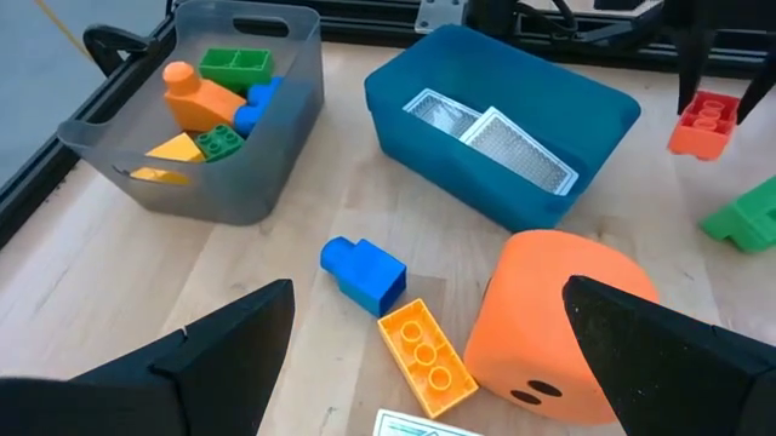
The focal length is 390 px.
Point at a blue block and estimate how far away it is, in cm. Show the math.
Pixel: (361, 271)
Edges: (325, 243), (398, 296)
Apparent size = √((398 - 325)² + (296 - 243)²) = 90 px
Physical size ≈ 6.2 cm
Depth = focal length · physical size / apparent size = 390 · 6.2 / 90 = 26.9 cm
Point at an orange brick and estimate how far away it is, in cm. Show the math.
Pixel: (423, 355)
Edges: (395, 309), (455, 405)
Apparent size = √((455 - 395)² + (405 - 309)²) = 113 px
Physical size ≈ 6.5 cm
Depth = focal length · physical size / apparent size = 390 · 6.5 / 113 = 22.4 cm
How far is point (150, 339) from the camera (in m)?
0.27
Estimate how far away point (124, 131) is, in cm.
34.6
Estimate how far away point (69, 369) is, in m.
0.25
